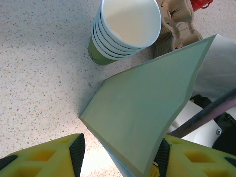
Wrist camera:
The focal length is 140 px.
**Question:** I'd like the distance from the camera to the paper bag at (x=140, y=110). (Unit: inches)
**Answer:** 4.5 in.

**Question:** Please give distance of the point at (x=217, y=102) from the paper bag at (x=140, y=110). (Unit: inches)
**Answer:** 2.1 in.

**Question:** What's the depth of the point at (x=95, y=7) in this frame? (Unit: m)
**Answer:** 0.351 m.

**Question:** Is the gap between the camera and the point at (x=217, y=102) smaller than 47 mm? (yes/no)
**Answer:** No.

